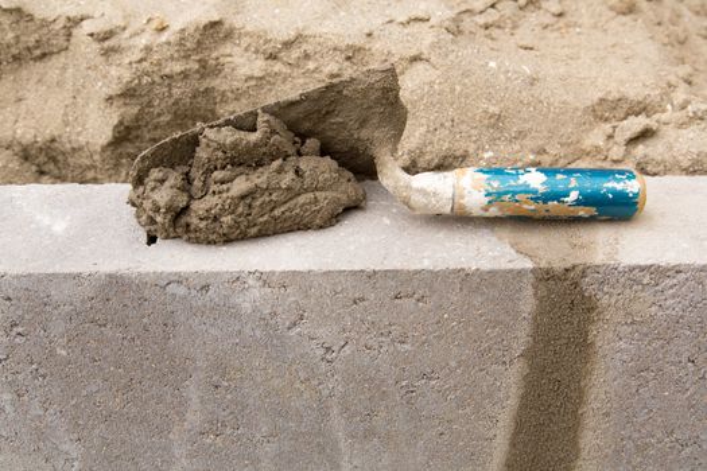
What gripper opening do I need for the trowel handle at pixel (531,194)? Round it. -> 1 inch
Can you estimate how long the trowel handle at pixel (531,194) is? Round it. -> 5 inches
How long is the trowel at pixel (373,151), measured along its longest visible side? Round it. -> 11 inches
